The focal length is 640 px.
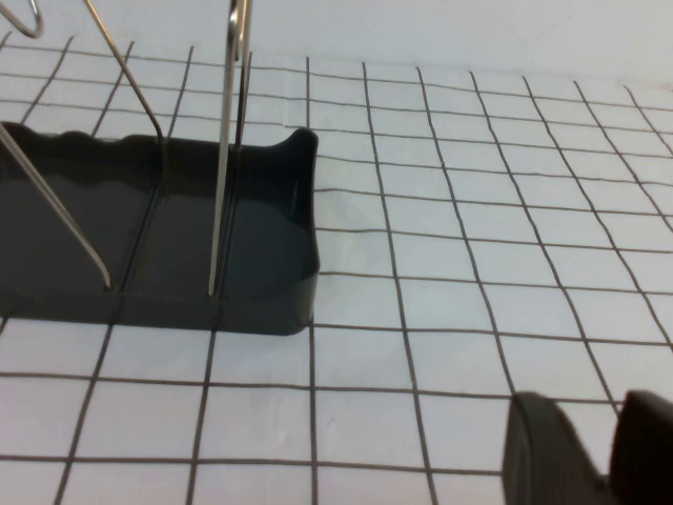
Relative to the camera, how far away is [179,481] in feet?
0.848

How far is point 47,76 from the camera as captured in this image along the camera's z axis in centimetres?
48.2

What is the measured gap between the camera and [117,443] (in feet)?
0.877

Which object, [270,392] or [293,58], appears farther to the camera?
[293,58]

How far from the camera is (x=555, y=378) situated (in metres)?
0.323

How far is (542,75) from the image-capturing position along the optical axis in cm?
58.7

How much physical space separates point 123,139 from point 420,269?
0.668 feet

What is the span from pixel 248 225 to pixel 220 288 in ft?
0.184

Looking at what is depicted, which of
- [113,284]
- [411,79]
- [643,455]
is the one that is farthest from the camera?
[411,79]

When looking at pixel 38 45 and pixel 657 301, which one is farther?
pixel 38 45

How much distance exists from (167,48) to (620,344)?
1.364ft

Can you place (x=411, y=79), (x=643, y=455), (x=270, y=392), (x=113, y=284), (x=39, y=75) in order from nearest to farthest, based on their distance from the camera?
(x=643, y=455) → (x=270, y=392) → (x=113, y=284) → (x=39, y=75) → (x=411, y=79)

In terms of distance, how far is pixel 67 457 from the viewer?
0.852 ft

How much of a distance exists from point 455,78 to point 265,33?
169 millimetres

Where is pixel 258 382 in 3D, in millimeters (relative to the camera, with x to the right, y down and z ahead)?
(-36, 54, 298)

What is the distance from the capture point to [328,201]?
40.9cm

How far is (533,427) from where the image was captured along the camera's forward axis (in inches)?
3.93

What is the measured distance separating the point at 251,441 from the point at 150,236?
0.149 metres

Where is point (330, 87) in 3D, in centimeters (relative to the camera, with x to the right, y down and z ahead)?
(-0.4, -14.7, 52.4)

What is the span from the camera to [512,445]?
0.361ft

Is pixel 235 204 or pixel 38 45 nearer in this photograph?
pixel 235 204

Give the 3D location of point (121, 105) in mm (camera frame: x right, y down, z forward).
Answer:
(-155, -116, 465)

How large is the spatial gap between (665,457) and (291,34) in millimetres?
510
